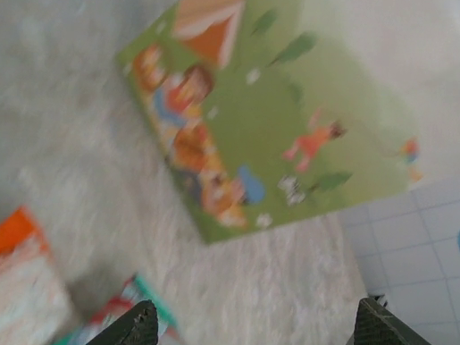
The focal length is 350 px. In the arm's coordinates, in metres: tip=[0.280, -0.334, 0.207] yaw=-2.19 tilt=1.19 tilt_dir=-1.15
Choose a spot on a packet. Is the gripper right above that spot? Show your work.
Packet: at (19, 307)
Spot straight below the gripper: (17, 342)
Offset right in the picture ≈ -0.003 m
Offset up in the picture ≈ 0.018 m
Picture right, in the arm's axes = (cos(yaw), sin(yaw)) = (cos(-2.19), sin(-2.19)) = (-0.580, -0.814)
Picture up, in the arm's axes = (-sin(yaw), cos(yaw)) = (0.814, -0.580)
Move = offset right × picture right + offset up × picture up = -0.003 × (-0.580, -0.814) + 0.018 × (0.814, -0.580) = (0.016, -0.008) m
New position = tip + move = (0.280, -0.334) + (0.016, -0.008) = (0.296, -0.342) m
Distance to move = √(0.016² + (-0.008)²) = 0.018 m
Lined up (within 0.02 m)? 0.018 < 0.02, so yes
